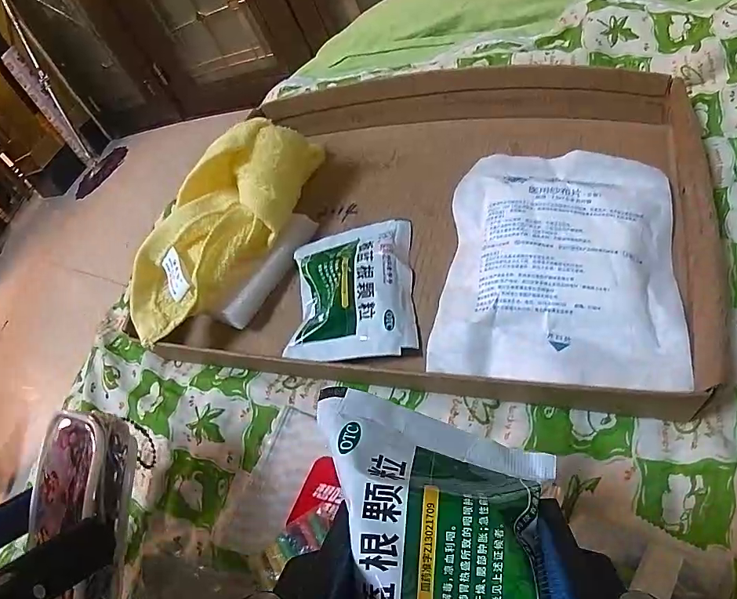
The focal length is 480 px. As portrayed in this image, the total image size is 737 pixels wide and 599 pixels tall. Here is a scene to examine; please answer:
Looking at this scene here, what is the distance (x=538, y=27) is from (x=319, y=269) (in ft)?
0.86

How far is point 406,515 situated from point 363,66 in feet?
1.31

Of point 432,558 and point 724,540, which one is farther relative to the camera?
point 724,540

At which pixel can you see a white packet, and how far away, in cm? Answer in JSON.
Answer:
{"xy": [568, 269], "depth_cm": 19.8}

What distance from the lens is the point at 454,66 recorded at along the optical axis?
0.32 metres

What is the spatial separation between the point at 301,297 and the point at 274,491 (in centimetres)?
10.2

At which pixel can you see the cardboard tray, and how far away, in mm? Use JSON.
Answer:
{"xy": [694, 183], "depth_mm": 189}

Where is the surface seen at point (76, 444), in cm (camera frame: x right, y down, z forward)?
(-12.8, 5.4, 17.3)

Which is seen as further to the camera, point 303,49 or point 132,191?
point 132,191

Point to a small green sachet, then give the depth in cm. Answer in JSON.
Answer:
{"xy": [353, 299], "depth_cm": 23.5}

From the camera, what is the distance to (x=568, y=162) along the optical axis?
0.24 meters

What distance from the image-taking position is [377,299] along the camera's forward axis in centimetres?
23.0

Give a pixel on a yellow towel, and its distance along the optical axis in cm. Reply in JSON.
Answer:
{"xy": [221, 219], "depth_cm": 25.8}

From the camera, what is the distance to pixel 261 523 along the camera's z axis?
20.9cm

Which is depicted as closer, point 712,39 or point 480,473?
point 480,473

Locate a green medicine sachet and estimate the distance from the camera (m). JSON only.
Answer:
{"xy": [452, 572], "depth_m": 0.085}

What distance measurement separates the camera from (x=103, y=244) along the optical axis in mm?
1565

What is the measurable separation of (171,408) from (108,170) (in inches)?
87.15

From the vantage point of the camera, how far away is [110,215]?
5.518ft

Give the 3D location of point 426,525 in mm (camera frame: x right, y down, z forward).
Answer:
(11, 47, 92)

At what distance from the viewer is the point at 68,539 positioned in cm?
13.0

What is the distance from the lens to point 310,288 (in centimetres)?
25.6
